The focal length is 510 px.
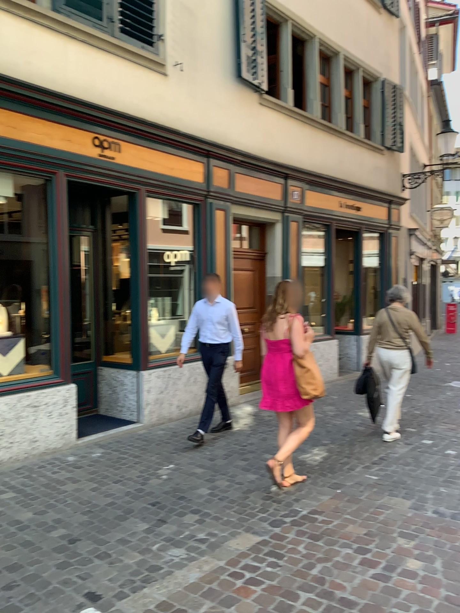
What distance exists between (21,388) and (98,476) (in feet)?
4.08

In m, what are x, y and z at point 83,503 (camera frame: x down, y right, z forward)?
(1.48, -1.10, 3.82)

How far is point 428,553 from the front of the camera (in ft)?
10.0

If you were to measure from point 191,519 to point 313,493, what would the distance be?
3.34ft

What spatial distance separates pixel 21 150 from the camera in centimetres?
467

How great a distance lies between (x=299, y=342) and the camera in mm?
4039

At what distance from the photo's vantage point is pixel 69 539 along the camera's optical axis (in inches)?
129

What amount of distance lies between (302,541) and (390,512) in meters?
0.79

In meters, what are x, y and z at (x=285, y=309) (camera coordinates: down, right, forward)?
(0.03, 0.44, 4.13)

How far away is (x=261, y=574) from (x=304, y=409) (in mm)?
1517

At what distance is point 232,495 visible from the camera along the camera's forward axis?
398 cm

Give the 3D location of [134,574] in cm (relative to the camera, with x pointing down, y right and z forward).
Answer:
(152, -54, 288)

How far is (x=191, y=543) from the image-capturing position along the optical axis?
3230 mm

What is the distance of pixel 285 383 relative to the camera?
4023 millimetres

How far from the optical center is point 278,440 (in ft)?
14.1

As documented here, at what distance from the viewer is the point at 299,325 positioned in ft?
13.3
